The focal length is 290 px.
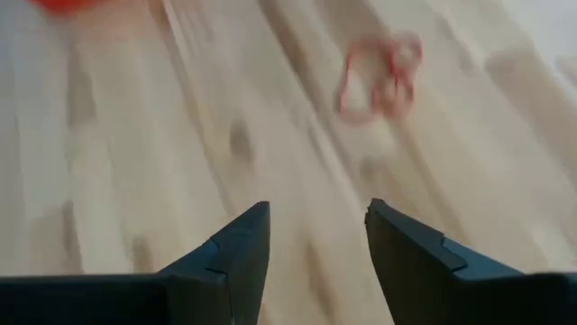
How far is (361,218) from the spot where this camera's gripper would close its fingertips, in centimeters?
10.6

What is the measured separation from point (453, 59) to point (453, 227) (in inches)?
5.16

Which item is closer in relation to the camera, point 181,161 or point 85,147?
point 181,161

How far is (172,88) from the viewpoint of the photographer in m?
0.27

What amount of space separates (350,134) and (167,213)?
15.6cm

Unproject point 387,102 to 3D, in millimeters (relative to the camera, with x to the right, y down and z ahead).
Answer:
(73, -47, 228)

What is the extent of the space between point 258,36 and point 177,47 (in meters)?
0.08

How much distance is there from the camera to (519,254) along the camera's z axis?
184mm

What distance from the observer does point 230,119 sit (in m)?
0.25

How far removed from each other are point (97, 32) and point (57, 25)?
57 mm

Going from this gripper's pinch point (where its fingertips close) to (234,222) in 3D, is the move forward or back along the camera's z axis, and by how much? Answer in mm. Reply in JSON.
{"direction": "back", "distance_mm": 25}

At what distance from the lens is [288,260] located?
0.675 ft

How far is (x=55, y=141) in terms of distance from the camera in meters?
0.27

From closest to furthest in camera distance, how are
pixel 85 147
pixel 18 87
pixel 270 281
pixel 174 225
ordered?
pixel 270 281
pixel 174 225
pixel 85 147
pixel 18 87

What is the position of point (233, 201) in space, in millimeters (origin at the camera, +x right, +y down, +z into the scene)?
(-47, 30, 225)

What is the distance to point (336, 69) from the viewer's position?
0.801 feet

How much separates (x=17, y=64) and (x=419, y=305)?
42.6 centimetres

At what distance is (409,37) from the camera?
241 millimetres

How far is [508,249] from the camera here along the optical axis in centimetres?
18.6

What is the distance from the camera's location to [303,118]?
236mm

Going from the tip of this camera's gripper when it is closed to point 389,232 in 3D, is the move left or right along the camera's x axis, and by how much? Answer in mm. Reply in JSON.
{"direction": "right", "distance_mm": 17}

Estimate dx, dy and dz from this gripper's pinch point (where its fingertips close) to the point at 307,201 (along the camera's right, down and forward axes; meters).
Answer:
(0.000, 0.010, 0.107)

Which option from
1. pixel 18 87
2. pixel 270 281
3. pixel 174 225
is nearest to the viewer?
pixel 270 281

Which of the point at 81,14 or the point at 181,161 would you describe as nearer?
the point at 181,161

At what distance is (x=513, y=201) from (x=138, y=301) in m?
0.23

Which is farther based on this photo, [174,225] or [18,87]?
[18,87]

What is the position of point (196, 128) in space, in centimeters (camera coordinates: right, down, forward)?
(-8.3, -3.0, 25.0)
